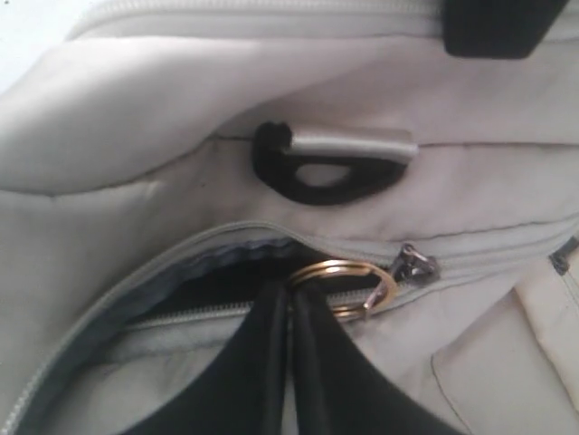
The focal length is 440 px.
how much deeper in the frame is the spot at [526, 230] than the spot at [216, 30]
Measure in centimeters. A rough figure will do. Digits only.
5
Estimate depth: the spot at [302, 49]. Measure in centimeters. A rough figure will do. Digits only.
10
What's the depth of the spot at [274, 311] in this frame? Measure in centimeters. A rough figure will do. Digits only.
10
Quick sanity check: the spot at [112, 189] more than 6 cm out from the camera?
Yep.
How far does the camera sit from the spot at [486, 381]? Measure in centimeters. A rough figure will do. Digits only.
26
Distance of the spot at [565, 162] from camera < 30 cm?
Yep.
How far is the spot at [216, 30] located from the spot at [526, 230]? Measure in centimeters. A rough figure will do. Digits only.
11
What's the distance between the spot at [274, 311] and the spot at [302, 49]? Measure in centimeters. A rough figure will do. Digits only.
6
